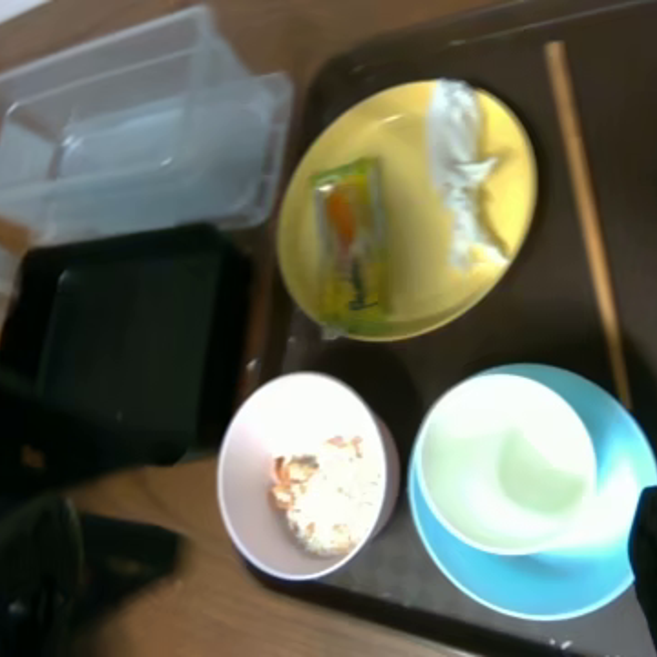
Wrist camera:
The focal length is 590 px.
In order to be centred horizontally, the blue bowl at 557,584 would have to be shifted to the left.
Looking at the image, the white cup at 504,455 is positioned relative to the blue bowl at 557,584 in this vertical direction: up.
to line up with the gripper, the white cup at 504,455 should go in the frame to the left.
